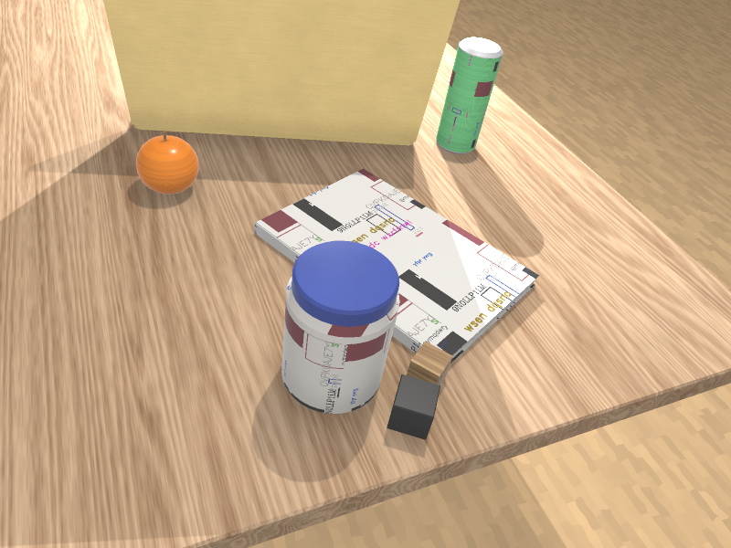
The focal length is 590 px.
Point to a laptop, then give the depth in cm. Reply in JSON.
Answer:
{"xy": [280, 66], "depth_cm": 64.3}

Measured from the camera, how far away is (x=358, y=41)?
624mm

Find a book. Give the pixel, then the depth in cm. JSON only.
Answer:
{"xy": [422, 251], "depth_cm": 58.6}

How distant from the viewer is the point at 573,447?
4.337 ft

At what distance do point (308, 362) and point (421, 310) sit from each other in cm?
14.9

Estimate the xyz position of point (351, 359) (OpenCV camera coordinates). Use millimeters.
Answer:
(-10, 58, 401)

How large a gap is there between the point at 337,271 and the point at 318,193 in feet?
0.827

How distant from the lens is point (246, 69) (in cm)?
64.4

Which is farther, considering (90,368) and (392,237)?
(392,237)

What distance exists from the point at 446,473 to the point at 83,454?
258mm

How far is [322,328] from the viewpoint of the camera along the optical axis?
0.385m

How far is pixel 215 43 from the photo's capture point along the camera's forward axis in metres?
0.613

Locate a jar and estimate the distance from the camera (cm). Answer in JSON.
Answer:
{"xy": [338, 325], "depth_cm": 38.2}

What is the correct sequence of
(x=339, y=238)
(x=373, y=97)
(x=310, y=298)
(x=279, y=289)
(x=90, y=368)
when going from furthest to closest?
(x=373, y=97)
(x=339, y=238)
(x=279, y=289)
(x=90, y=368)
(x=310, y=298)

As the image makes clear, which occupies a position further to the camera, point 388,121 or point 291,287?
point 388,121

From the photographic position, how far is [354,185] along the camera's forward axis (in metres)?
0.655

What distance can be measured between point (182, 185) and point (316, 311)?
294 millimetres

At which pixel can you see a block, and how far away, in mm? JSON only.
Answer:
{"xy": [414, 406], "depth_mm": 428}

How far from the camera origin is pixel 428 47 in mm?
636

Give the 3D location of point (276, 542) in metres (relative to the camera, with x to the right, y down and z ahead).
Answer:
(-0.164, 0.495, 1.084)

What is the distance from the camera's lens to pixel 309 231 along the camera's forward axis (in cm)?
58.5
